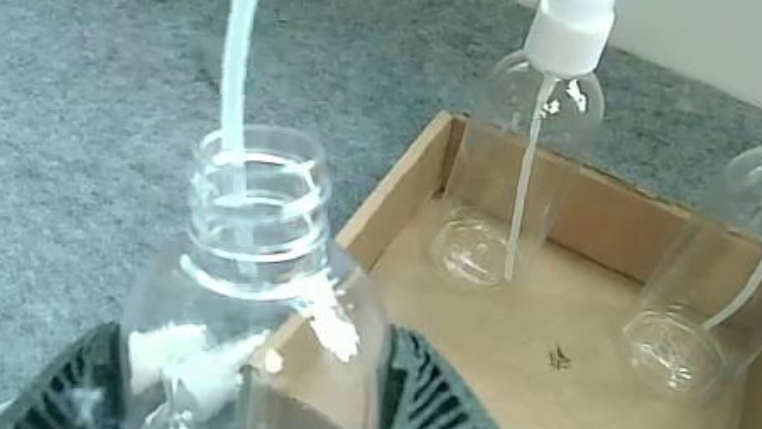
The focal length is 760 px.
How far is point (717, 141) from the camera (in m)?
0.39
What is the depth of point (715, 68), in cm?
41.6
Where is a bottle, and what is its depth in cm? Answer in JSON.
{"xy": [539, 100], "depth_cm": 24.4}
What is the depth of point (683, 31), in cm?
41.6
